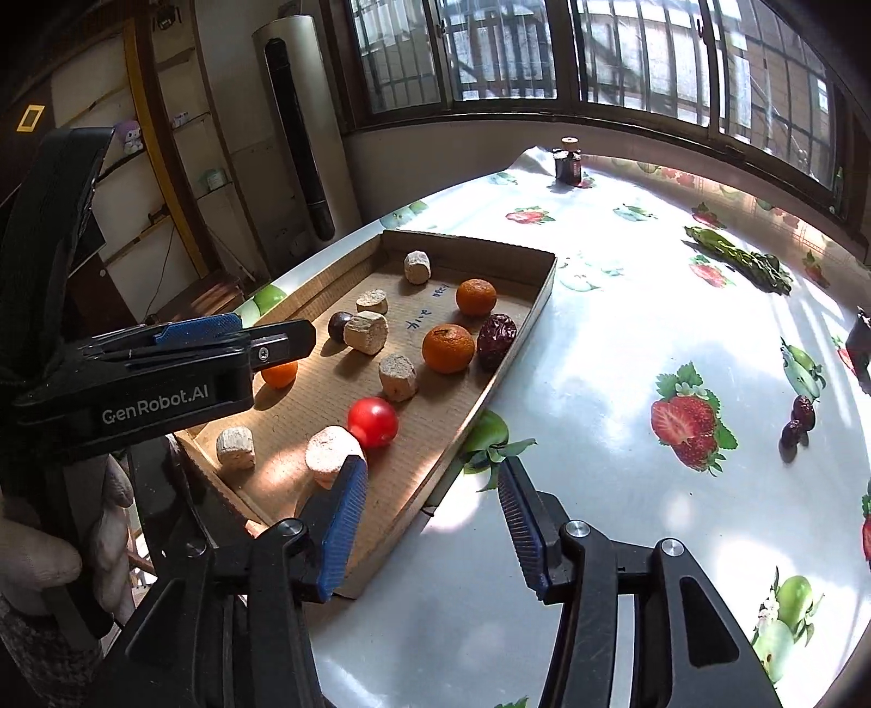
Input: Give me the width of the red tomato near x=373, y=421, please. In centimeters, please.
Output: About 3.0 centimeters, judging by the image.
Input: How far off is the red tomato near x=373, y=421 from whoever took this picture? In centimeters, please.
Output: The depth is 18.4 centimeters.
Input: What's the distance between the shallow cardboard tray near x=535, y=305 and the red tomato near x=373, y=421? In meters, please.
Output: Roughly 0.139 meters in a straight line.
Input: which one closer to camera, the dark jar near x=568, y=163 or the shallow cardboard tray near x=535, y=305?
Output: The shallow cardboard tray is closer.
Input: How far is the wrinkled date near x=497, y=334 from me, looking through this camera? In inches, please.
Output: The depth is 8.9 inches.
